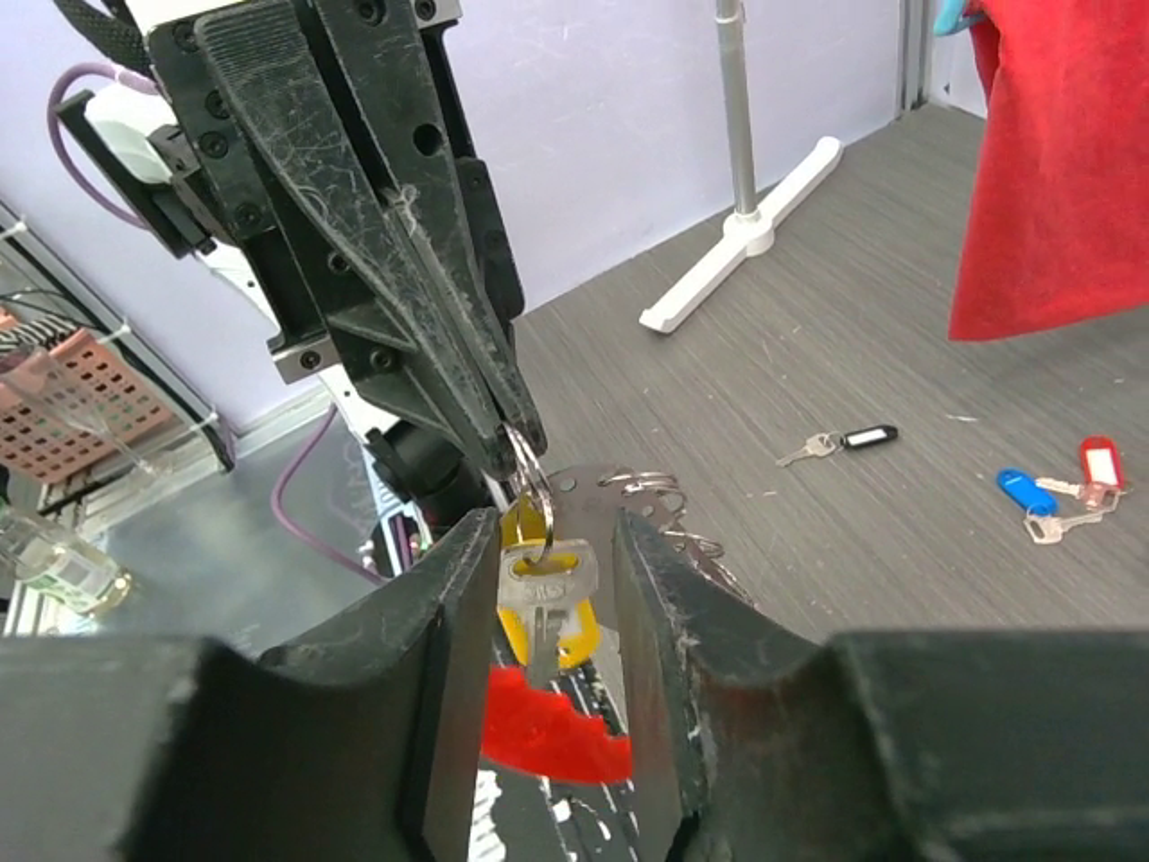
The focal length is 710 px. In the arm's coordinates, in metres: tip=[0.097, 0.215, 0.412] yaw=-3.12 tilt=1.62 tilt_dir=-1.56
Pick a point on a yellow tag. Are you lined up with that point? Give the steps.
Yellow tag: at (525, 528)
Spot straight below the gripper: (573, 558)
Gap right in the picture: about -0.009 m
Gap up in the picture: about 0.005 m
Picture right, in the arm's axes = (cos(yaw), sin(yaw)) = (cos(-3.12), sin(-3.12)) = (-1.000, -0.022)
Picture up, in the arm's axes = (-sin(yaw), cos(yaw)) = (0.022, -1.000)
Move = gap right * picture right + gap up * picture up = -0.009 * (-1.000, -0.022) + 0.005 * (0.022, -1.000) = (0.009, -0.005) m
New position = tip + move = (0.097, 0.215) + (0.009, -0.005) = (0.106, 0.210) m
Length of the move = sqrt(0.009^2 + (-0.005)^2) = 0.010 m
Lined up (within 0.02 m)? 0.010 < 0.02, so yes
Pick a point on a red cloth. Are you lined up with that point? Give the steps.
Red cloth: at (1054, 255)
Spot straight below the gripper: (573, 558)
Gap right in the picture: about 0.261 m
Gap up in the picture: about 0.295 m
Picture right, in the arm's axes = (cos(yaw), sin(yaw)) = (cos(-3.12), sin(-3.12)) = (-1.000, -0.022)
Picture up, in the arm's axes = (-sin(yaw), cos(yaw)) = (0.022, -1.000)
Move = gap right * picture right + gap up * picture up = 0.261 * (-1.000, -0.022) + 0.295 * (0.022, -1.000) = (-0.255, -0.301) m
New position = tip + move = (0.097, 0.215) + (-0.255, -0.301) = (-0.158, -0.086) m
Length of the move = sqrt((-0.255)^2 + (-0.301)^2) = 0.394 m
Lined up (within 0.02 m)? 0.394 >= 0.02, so no
